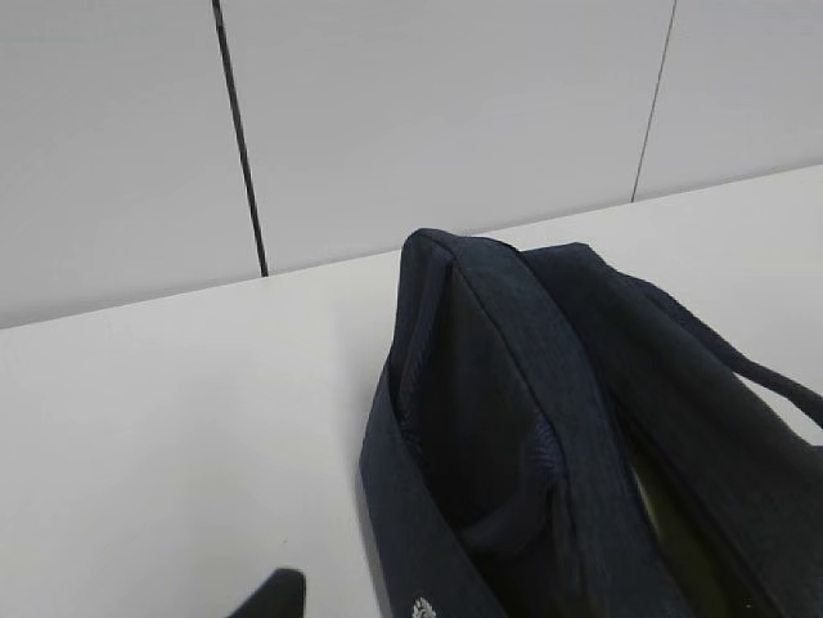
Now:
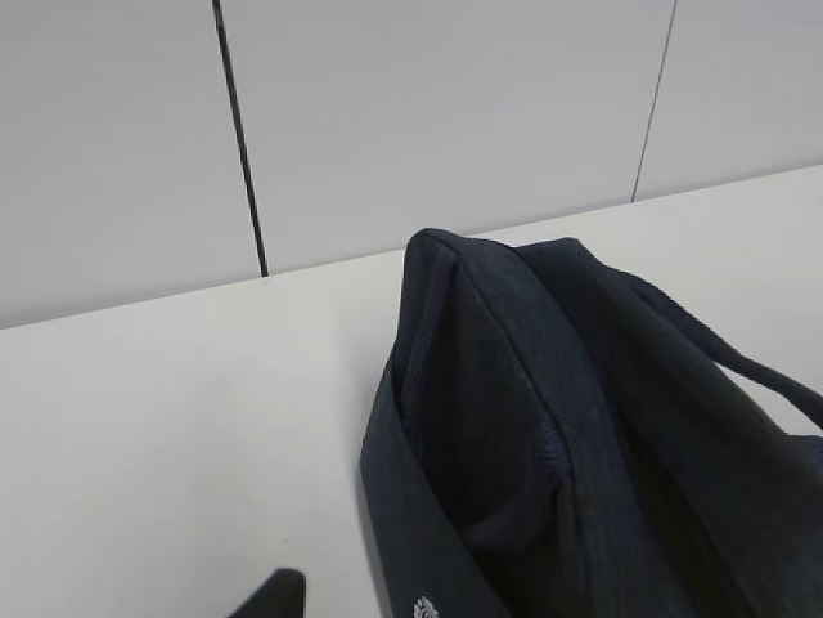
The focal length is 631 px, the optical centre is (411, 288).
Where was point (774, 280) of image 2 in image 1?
[775, 279]
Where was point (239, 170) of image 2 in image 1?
[239, 170]
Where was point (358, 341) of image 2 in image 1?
[357, 341]
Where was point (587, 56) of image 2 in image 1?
[586, 55]
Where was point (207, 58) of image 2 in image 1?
[206, 58]
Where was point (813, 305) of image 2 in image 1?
[813, 305]
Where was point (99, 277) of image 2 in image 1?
[99, 277]
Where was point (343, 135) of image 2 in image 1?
[343, 135]
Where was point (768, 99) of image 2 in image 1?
[769, 99]
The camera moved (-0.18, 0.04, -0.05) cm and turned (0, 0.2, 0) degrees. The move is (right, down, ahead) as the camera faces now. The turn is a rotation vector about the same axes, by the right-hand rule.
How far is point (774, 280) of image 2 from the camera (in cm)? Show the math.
In image 1: (775, 279)
Lens distortion: small
With the camera's turn undone = (775, 279) rotated by (0, -0.2, 0) degrees = (772, 279)
Shift in x = 772 - 774 = -2 px, too small to triangulate
Depth ≈ 56.6 cm
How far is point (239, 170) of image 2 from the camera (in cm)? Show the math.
In image 1: (239, 170)
Lens distortion: small
With the camera's turn undone = (239, 170) rotated by (0, -0.2, 0) degrees = (237, 170)
Shift in x = 237 - 239 = -2 px, too small to triangulate
Depth ≈ 49.9 cm
